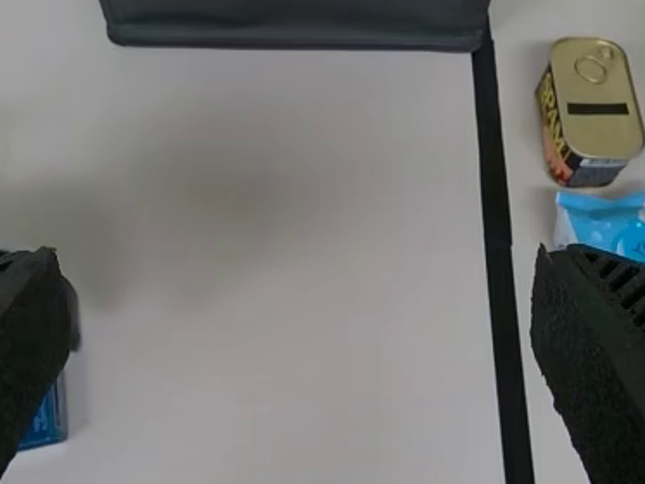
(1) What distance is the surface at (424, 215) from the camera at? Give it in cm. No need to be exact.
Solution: 48cm
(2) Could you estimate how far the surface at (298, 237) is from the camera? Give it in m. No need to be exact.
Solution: 0.47m
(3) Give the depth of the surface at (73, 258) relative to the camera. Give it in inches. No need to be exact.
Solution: 19in
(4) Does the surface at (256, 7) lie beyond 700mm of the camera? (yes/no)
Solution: no
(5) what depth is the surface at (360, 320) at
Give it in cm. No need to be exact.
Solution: 45cm
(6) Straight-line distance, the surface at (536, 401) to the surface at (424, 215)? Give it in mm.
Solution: 146mm
